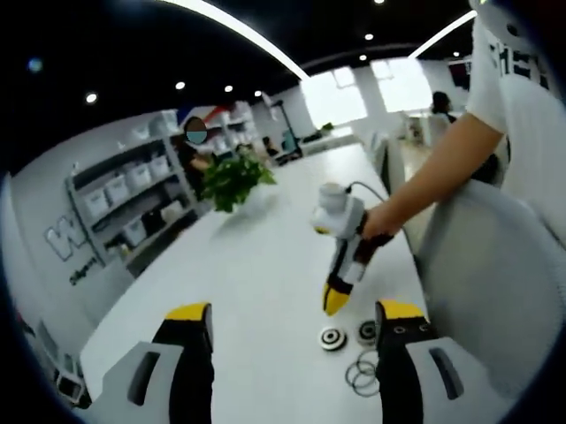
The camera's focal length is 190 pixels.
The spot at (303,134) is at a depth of 4.86 metres.
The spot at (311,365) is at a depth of 0.22 metres.
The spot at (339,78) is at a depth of 3.82 metres.
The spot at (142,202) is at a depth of 2.06 metres.
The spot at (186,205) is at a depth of 2.64 metres.
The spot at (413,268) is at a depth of 0.30 metres.
